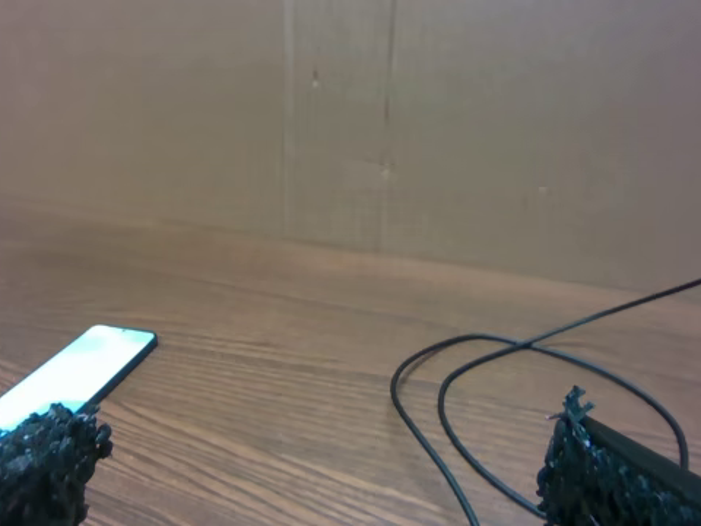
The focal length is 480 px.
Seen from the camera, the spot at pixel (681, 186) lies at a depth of 53.1 centimeters.
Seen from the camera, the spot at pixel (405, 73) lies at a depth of 58.0 centimeters.
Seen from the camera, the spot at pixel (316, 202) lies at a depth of 67.9 centimeters.
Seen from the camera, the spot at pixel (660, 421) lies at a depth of 38.0 centimeters.
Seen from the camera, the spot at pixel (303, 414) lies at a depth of 37.2 centimeters.
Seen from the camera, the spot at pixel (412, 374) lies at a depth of 42.2 centimeters.
